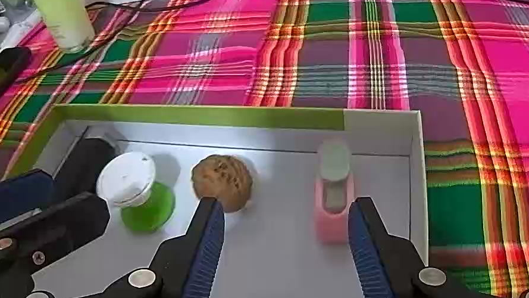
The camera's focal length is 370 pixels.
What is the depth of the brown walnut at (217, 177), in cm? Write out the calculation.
True span ~ 3.2 cm
Opposite edges: (195, 165), (251, 195)
Span in pixels = sqrt((251 - 195)**2 + (195 - 165)**2) = 64 px
Depth = focal length * true span / span in pixels = 370 * 3.2 / 64 = 18.5 cm
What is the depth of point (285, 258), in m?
0.165
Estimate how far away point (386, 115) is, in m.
0.173
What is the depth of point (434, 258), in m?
0.151
